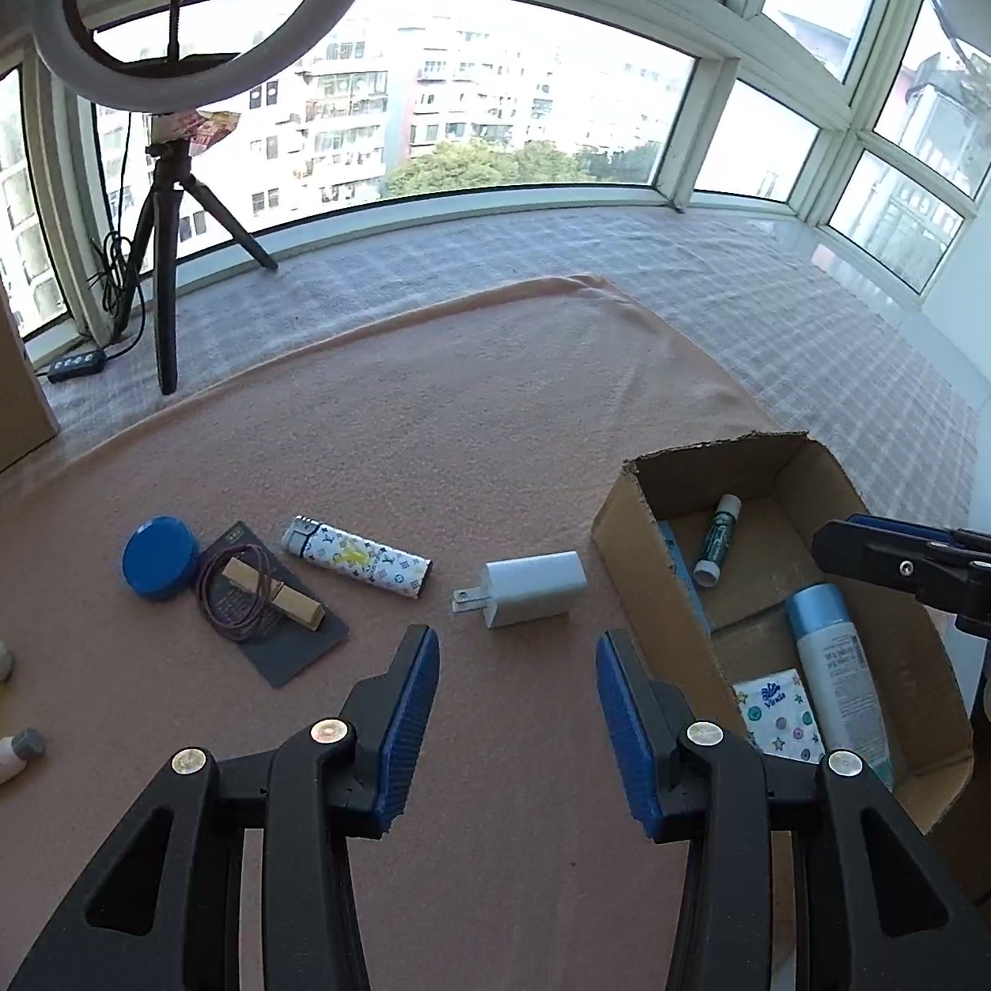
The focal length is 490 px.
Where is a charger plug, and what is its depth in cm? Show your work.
Location: (521, 590)
Opposite edges: (452, 600), (586, 581)
Span in pixels = √((586 - 452)² + (600 - 581)²) = 135 px
Physical span ≈ 6.5 cm
Distance from the camera = focal length × physical span / span in pixels = 490 × 6.5 / 135 = 23.6 cm
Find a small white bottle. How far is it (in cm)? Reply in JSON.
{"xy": [833, 664], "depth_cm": 23.0}
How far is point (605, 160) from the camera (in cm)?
63.7
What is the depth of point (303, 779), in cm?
6.2
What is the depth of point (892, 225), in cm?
91.8
